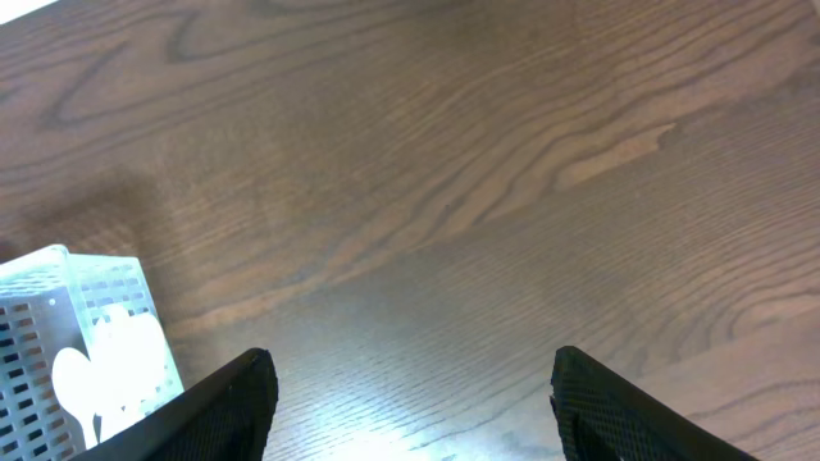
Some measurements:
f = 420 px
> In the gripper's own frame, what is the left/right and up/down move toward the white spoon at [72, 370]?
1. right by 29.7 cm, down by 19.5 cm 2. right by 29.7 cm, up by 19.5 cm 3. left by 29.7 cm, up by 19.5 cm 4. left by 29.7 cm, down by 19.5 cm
4. left by 29.7 cm, down by 19.5 cm
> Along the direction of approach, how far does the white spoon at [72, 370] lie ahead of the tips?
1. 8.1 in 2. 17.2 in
1. 8.1 in
